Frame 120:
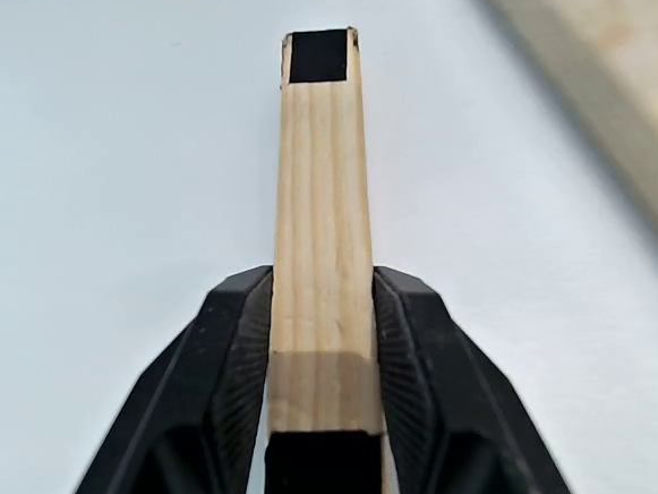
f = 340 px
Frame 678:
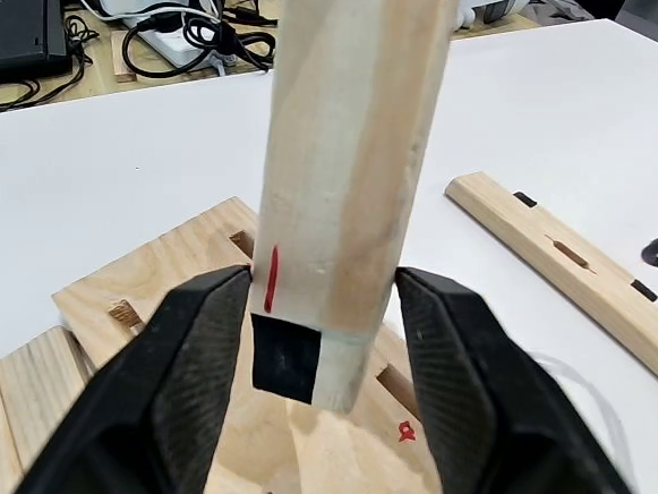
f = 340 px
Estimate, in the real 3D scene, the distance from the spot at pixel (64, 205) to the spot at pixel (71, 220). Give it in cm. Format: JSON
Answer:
{"estimate_cm": 1.9}
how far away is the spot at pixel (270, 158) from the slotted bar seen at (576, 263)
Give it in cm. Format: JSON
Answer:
{"estimate_cm": 27.1}
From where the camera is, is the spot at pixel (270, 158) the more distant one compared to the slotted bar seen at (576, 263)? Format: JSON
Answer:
{"estimate": false}
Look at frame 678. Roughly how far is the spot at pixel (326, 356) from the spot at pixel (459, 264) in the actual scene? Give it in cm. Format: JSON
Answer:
{"estimate_cm": 20.8}
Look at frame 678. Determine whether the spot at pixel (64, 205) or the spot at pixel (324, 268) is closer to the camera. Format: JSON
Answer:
{"estimate": "spot at pixel (324, 268)"}
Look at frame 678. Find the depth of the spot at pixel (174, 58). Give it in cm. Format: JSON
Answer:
{"estimate_cm": 44.0}
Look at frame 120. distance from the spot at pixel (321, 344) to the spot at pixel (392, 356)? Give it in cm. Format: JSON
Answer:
{"estimate_cm": 1.9}
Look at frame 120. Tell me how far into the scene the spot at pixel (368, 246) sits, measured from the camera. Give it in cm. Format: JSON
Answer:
{"estimate_cm": 9.3}
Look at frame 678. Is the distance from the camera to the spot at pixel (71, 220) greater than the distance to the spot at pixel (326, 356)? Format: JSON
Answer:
{"estimate": true}
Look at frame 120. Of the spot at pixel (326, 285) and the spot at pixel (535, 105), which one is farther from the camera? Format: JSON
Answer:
{"estimate": "spot at pixel (535, 105)"}
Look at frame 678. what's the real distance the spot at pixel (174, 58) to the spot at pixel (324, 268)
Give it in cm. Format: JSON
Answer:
{"estimate_cm": 45.7}
